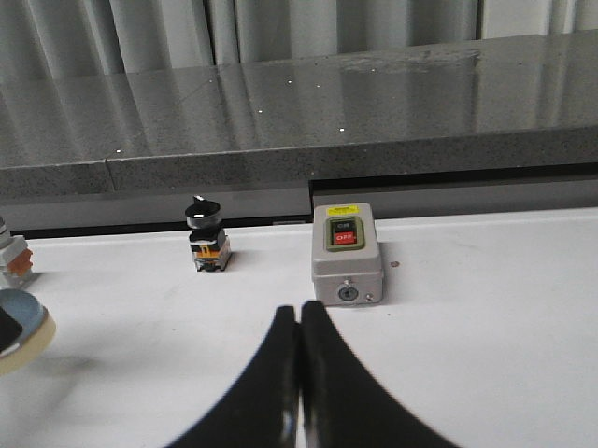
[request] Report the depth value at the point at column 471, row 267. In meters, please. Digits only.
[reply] 0.427
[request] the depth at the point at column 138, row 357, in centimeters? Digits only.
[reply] 37.0
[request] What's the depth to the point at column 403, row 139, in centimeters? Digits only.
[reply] 47.4
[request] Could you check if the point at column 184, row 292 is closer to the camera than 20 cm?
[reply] no
